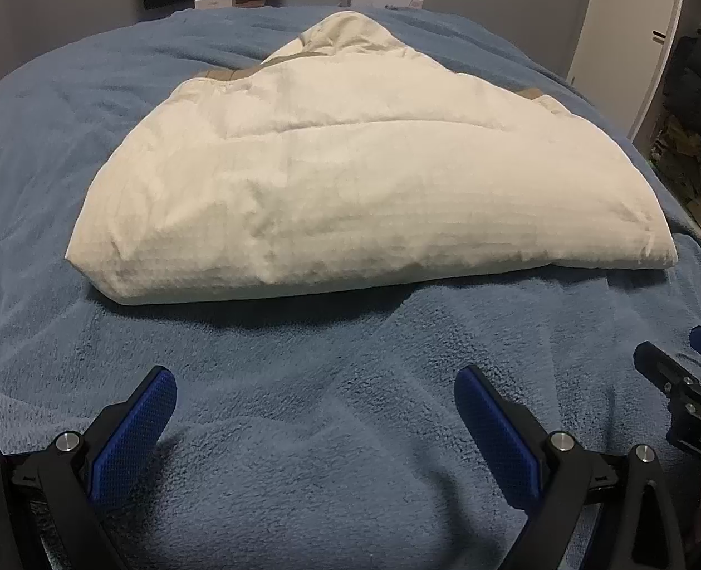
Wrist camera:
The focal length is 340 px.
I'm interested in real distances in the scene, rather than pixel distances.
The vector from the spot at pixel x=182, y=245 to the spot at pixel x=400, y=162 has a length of 138mm.
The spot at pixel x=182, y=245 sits 178mm from the camera.
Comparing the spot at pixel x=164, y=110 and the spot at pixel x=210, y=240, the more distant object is the spot at pixel x=164, y=110.
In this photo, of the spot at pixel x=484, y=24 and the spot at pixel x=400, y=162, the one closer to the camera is the spot at pixel x=400, y=162.
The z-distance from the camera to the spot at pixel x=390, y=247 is 188mm.
